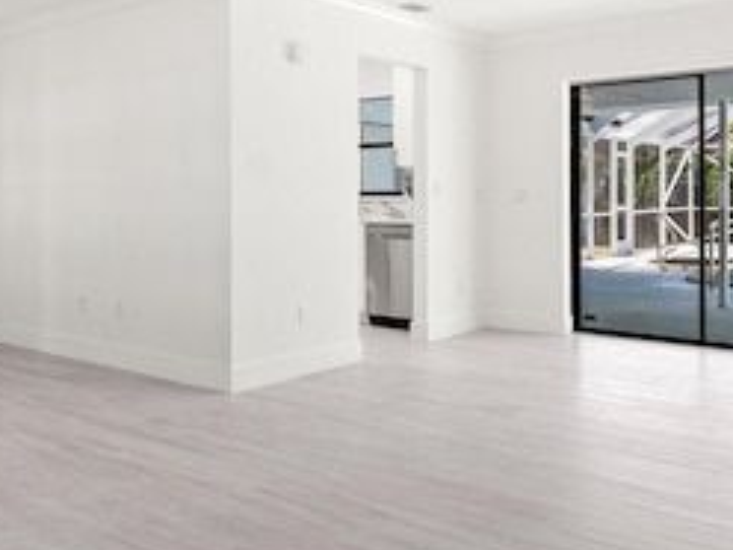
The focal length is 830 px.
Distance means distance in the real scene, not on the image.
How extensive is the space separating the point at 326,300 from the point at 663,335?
3.03 m

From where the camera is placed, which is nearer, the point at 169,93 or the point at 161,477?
the point at 161,477

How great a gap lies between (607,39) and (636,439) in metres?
3.76

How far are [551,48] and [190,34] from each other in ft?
11.3

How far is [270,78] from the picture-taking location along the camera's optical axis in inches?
200

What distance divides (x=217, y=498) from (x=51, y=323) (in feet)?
10.7

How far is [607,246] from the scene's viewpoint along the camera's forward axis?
40.5ft

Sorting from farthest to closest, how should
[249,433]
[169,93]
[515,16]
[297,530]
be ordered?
[515,16]
[169,93]
[249,433]
[297,530]

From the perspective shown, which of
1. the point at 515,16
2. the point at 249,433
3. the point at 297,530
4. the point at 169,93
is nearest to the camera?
the point at 297,530

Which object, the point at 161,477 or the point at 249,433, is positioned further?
the point at 249,433

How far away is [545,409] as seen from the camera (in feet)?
15.8

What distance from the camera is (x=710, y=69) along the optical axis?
21.5 feet

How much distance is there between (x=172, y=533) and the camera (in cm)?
291

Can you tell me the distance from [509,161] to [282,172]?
2.86 meters

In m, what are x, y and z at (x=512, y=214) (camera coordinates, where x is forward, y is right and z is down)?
(7.48, 1.19, -0.55)

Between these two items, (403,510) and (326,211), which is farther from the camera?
(326,211)

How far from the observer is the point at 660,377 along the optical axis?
225 inches

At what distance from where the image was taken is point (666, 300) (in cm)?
973

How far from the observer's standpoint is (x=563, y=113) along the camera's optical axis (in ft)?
23.6

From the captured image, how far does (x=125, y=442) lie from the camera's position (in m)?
3.89

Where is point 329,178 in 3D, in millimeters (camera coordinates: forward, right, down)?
(5612, -275, -657)

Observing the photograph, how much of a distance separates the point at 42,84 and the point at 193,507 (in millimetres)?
3960

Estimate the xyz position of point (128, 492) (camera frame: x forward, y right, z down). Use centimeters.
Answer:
(326, -95, 84)
